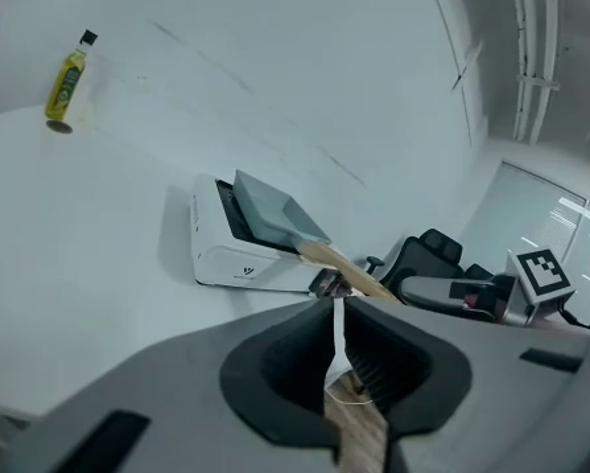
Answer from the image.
Pick the nearer of the surface at column 442, row 48 and the surface at column 174, row 208.

The surface at column 174, row 208 is nearer.

Could you tell me how far apart the surface at column 441, row 75 and the surface at column 384, row 37 really are?

Close to 56.8 centimetres.

Given the surface at column 384, row 37 and the surface at column 441, row 75, return the one farther from the camera.

My answer is the surface at column 441, row 75.

In this image, is the surface at column 174, row 292 over 39 centimetres away from the camera?

no

Identify whichever of the surface at column 325, row 112 and the surface at column 159, row 171 lies farther from the camera.

The surface at column 325, row 112.

